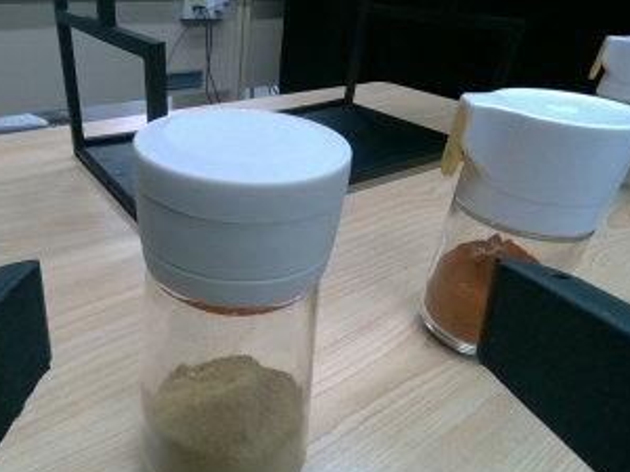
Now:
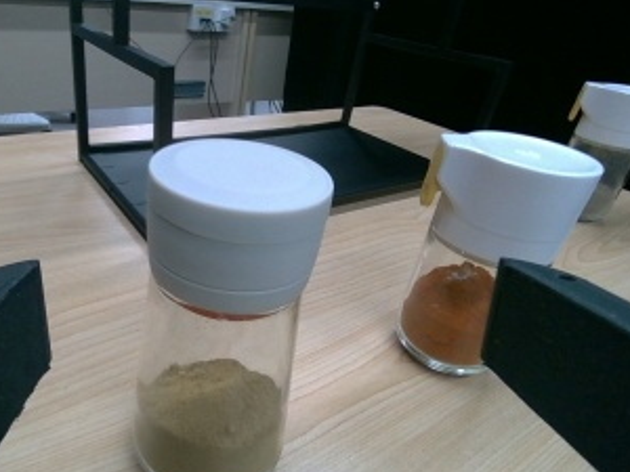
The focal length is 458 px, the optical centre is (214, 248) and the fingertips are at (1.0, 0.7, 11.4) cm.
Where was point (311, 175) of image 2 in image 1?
[324, 140]
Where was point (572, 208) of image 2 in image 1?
[618, 165]
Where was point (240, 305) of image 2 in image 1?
[249, 296]
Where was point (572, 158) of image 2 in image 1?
[615, 110]
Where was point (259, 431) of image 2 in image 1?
[279, 435]
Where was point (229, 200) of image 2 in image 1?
[230, 173]
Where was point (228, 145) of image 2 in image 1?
[225, 114]
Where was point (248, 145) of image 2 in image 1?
[249, 113]
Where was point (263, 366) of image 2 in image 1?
[280, 361]
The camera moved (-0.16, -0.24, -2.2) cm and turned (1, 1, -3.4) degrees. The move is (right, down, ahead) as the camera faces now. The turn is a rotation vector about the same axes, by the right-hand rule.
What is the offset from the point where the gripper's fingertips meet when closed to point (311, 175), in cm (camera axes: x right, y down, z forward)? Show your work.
In image 1: (324, 140)
Lens distortion: small
With the camera's turn undone = (324, 140) rotated by (-1, -1, 3.4) degrees = (321, 155)
Disparity in y = 155 - 175 = -20 px
Pixels from centre = 155 - 248 = -93 px
Depth = (focal length * move down - pixels from centre * move ahead) / disparity = (458 * (-0.24) - (-93) * (-2.2)) / (-20) = (-109.92 - 204.6) / (-20) = -314.52 / (-20) = 15.7 cm
Right of the camera = (x - centre x) * depth / focal length = (311 - 214) * 15.7 / 458 = 3.3 cm
Down from the camera = (y - centre y) * depth / focal length = (175 - 248) * 15.7 / 458 = -2.5 cm
From the fingertips = (right, down, depth) - fingertips = (3.3, -2.5, 15.7) - (1.0, 0.7, 11.4) = (2.3, -3.2, 4.3) cm
Between the fingers? no
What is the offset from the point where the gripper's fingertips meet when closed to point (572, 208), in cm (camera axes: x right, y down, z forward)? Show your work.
In image 1: (618, 165)
Lens distortion: small
With the camera's turn undone = (618, 165) rotated by (-1, -1, 3.4) degrees = (607, 198)
Disparity in x = 607 - 572 = 35 px
Pixels from centre = 607 - 214 = 393 px
Depth = (focal length * move right - pixels from centre * move ahead) / disparity = (458 * (-0.16) - 393 * (-2.2)) / 35 = (-73.28 - (-864.6)) / 35 = 791.32 / 35 = 22.6 cm
Right of the camera ~ 17.9 cm
Down from the camera ~ -2.0 cm
From the fingertips = (right, down, depth) - fingertips = (17.9, -2.0, 22.6) - (1.0, 0.7, 11.4) = (16.9, -2.7, 11.2) cm
Between the fingers? no
